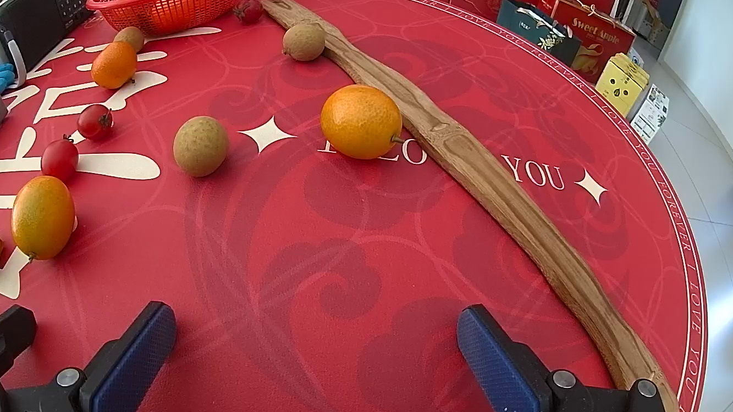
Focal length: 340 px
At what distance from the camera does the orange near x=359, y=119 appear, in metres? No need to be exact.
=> ~0.14 metres
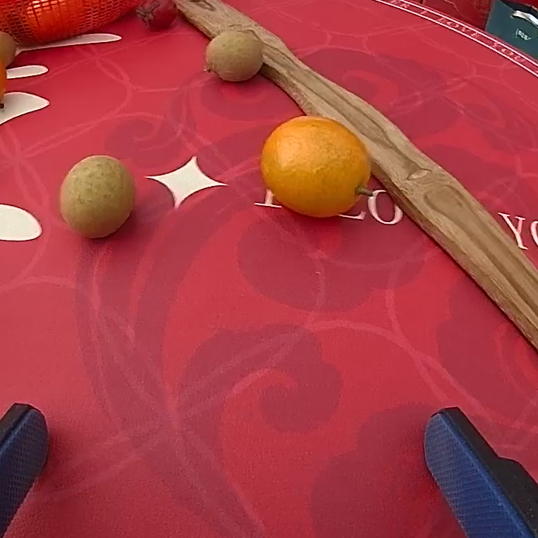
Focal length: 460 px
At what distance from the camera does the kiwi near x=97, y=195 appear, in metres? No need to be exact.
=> ~0.14 metres
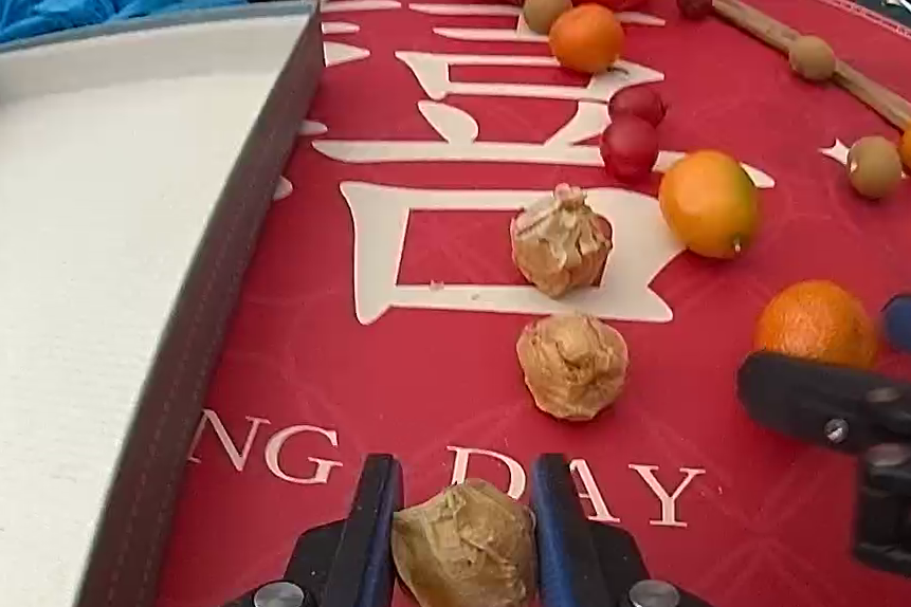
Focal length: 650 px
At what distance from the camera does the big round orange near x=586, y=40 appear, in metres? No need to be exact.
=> ~0.28 metres
